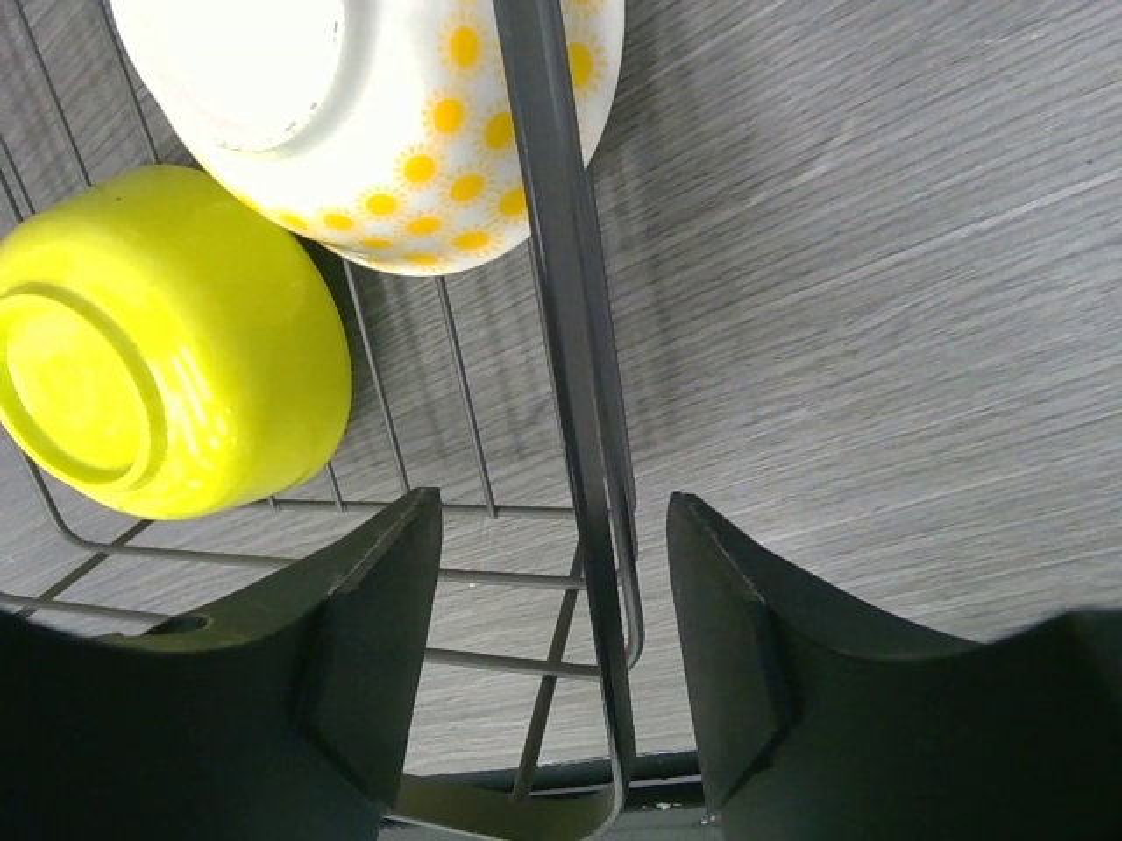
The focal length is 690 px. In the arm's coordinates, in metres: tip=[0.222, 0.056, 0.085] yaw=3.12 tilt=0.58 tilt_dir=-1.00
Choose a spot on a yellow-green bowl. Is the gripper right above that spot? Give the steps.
Yellow-green bowl: at (177, 367)
Going straight down, the gripper lands at: (636, 392)
Gap right in the picture ≈ -0.101 m
Gap up in the picture ≈ 0.018 m
Picture right, in the arm's axes = (cos(yaw), sin(yaw)) = (cos(3.12), sin(3.12)) = (-1.000, 0.022)
Picture up, in the arm's axes = (-sin(yaw), cos(yaw)) = (-0.022, -1.000)
Move = gap right × picture right + gap up × picture up = -0.101 × (-1.000, 0.022) + 0.018 × (-0.022, -1.000) = (0.101, -0.020) m
Goal = tip + move = (0.222, 0.056) + (0.101, -0.020) = (0.323, 0.036) m
Length of the move = √(0.101² + (-0.020)²) = 0.103 m
Lined up (within 0.02 m)? 0.103 ≥ 0.02, so no
